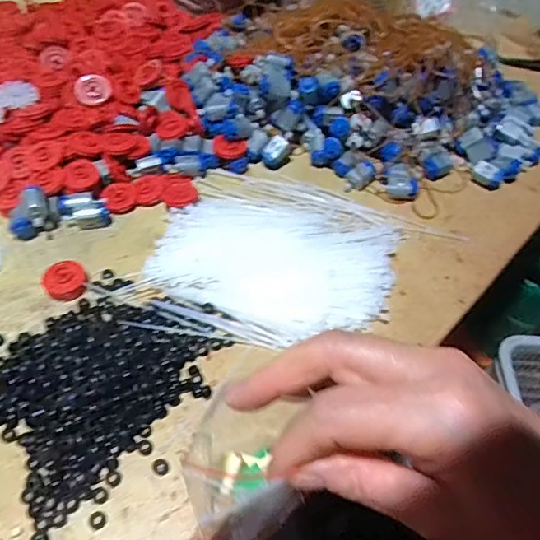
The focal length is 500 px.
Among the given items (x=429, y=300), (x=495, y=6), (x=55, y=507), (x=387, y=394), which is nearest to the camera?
(x=387, y=394)

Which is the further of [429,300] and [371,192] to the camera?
[371,192]

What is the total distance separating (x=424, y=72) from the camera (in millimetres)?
467

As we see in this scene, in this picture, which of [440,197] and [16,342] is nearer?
[16,342]

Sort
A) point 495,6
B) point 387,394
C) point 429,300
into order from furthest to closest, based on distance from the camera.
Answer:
point 495,6 > point 429,300 > point 387,394

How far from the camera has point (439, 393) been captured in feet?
0.57

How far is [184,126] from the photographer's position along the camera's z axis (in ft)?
1.59

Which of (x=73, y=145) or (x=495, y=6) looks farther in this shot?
(x=495, y=6)

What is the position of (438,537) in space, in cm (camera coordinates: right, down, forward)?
(6.2, 9.9, 18.5)

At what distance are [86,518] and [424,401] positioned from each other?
9.15 inches

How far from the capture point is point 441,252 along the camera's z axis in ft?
1.43

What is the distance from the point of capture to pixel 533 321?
2.788ft

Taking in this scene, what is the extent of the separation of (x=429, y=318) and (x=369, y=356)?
0.707 feet

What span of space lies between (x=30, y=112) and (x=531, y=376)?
3.044ft

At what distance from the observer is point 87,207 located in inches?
16.64

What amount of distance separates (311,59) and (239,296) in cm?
26.8

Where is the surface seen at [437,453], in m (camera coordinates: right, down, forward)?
(0.057, 0.062, 0.170)

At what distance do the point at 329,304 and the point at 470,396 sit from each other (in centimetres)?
21.0

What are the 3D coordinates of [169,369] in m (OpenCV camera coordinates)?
(-0.071, 0.070, 0.354)

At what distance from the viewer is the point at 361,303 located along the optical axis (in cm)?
38.6

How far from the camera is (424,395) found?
6.90 inches

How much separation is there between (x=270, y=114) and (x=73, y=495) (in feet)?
1.20

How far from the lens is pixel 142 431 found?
0.33 meters
